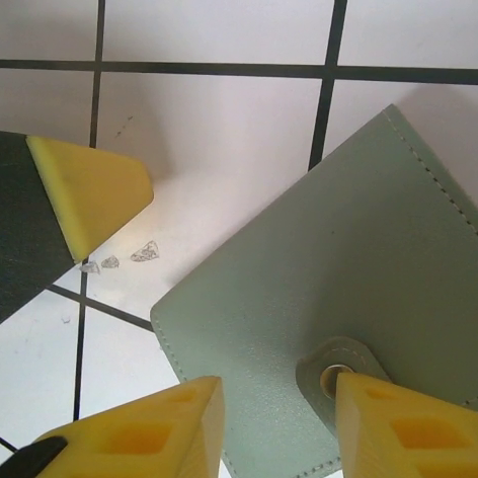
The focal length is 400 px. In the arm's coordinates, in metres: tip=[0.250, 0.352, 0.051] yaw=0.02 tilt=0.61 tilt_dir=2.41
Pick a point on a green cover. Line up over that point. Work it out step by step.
Green cover: at (376, 253)
Going straight down, the gripper lands at: (310, 369)
Gap right in the picture ≈ 0.018 m
Gap up in the picture ≈ 0.032 m
Picture right, in the arm's axes = (cos(yaw), sin(yaw)) = (cos(0.02), sin(0.02)) = (1.000, 0.020)
Picture up, in the arm's axes = (-sin(yaw), cos(yaw)) = (-0.020, 1.000)
Move = gap right · picture right + gap up · picture up = 0.018 · (1.000, 0.020) + 0.032 · (-0.020, 1.000) = (0.017, 0.032) m
New position = tip + move = (0.250, 0.352) + (0.017, 0.032) = (0.267, 0.384) m
Length of the move = √(0.017² + 0.032²) = 0.036 m
Lined up before the move (within 0.02 m)? 0.036 ≥ 0.02, so no
